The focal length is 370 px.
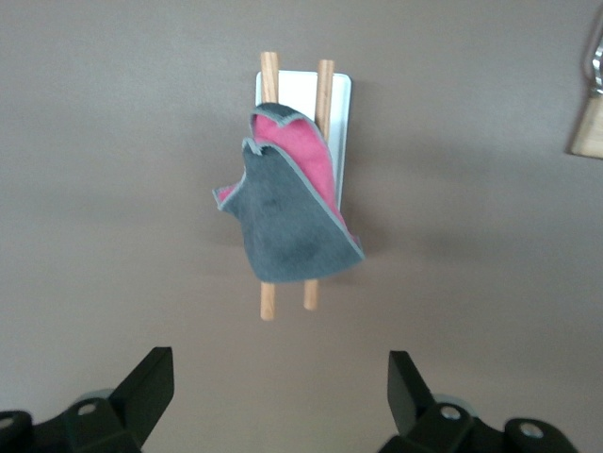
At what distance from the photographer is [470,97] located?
0.410 meters

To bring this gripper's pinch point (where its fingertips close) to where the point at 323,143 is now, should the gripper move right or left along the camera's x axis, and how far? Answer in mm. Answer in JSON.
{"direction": "right", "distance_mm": 27}

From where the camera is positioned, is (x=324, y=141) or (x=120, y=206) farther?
(x=120, y=206)

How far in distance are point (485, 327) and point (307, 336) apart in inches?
9.54

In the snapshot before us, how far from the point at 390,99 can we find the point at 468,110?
0.295 feet

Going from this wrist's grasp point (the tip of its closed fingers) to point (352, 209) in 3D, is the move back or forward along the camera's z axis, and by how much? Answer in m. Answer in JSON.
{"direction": "forward", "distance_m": 0.292}

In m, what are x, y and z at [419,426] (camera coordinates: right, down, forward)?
(0.031, 0.053, 0.099)

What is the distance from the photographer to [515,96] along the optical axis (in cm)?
40.6

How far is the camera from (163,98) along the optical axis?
0.430m

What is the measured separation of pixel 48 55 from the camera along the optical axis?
42.3 cm

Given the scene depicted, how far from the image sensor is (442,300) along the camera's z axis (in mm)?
484

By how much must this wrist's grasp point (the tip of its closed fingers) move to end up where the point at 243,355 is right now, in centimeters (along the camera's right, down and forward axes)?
(-7.8, 11.8, 36.3)

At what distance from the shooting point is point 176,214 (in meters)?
0.471

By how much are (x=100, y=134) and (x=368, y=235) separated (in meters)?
0.356

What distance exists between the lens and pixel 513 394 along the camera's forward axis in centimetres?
51.8

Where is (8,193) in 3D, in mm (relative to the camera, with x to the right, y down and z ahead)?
(-388, -48, 476)

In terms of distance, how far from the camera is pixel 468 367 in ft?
1.672

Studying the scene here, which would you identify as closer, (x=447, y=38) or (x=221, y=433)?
(x=447, y=38)

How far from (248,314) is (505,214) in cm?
35.7

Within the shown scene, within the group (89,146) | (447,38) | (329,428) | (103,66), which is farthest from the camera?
(329,428)

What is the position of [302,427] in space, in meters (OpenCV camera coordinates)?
(-0.002, 0.304, 0.559)

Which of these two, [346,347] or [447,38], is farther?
[346,347]

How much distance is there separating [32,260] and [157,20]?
0.363m

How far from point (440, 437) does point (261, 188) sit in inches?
9.80

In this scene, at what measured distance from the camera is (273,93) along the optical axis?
297mm

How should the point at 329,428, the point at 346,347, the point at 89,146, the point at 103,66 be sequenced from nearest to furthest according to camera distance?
1. the point at 103,66
2. the point at 89,146
3. the point at 346,347
4. the point at 329,428

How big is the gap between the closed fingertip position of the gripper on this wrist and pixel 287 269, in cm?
17.8
